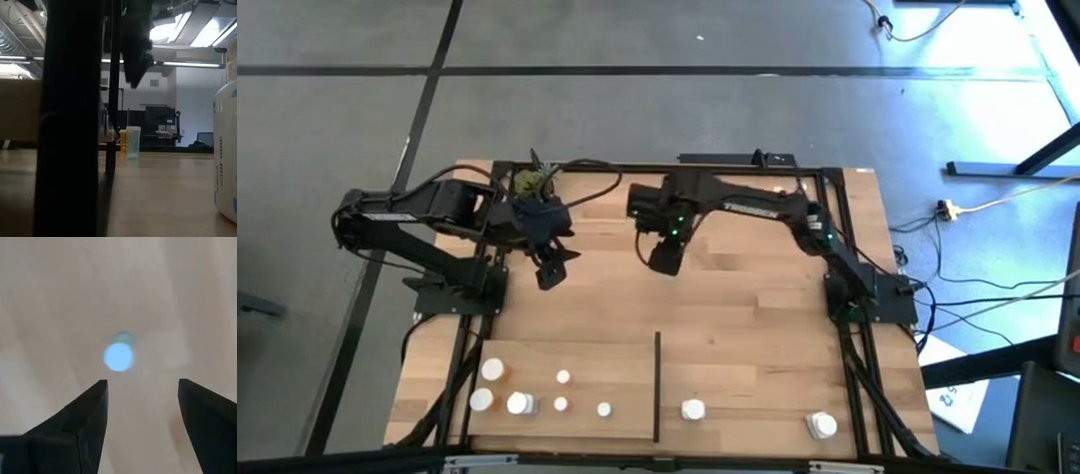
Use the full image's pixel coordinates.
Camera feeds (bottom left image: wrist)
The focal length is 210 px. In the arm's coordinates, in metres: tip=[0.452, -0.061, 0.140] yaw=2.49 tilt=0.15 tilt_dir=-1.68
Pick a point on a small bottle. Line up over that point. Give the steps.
Small bottle: pixel (119, 357)
Spot straight below the gripper: (140, 342)
Offset right in the picture ≈ -0.020 m
Offset up in the picture ≈ -0.002 m
Picture right, in the arm's axes = (cos(yaw), sin(yaw)) = (cos(2.49), sin(2.49)) = (-0.795, 0.606)
Picture up, in the arm's axes = (-sin(yaw), cos(yaw)) = (-0.606, -0.795)
Move = offset right × picture right + offset up × picture up = -0.020 × (-0.795, 0.606) + (-0.002) × (-0.606, -0.795) = (0.017, -0.011) m
Target = tip + move = (0.452, -0.061) + (0.017, -0.011) = (0.469, -0.072) m
Distance to move = √(0.017² + (-0.011)²) = 0.02025 m
Lined up to begin with (within 0.02 m)? 0.02025 ≥ 0.02, so no
